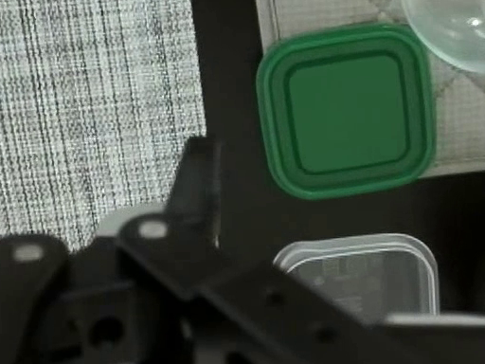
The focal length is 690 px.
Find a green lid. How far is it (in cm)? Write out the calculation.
Location: (344, 77)
Endpoints: (262, 125), (431, 97)
Size in pixels = sqrt((431 - 262)^2 + (125 - 97)^2) = 171 px
Actual size ≈ 8.7 cm
Distance from the camera = focal length * actual size / size in pixels = 690 * 8.7 / 171 = 35.1 cm
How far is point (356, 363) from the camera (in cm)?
7.7
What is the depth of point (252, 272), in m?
0.096
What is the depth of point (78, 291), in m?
0.109
